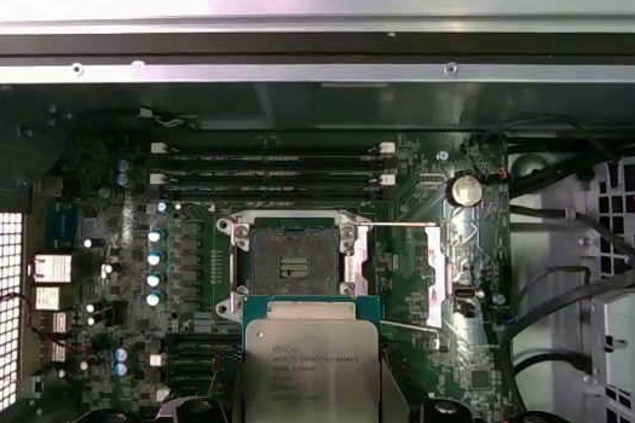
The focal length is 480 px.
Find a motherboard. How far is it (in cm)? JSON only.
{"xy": [197, 221], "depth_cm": 32.0}
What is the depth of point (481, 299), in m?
0.313
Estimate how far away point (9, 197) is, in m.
0.271
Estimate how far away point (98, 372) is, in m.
0.315
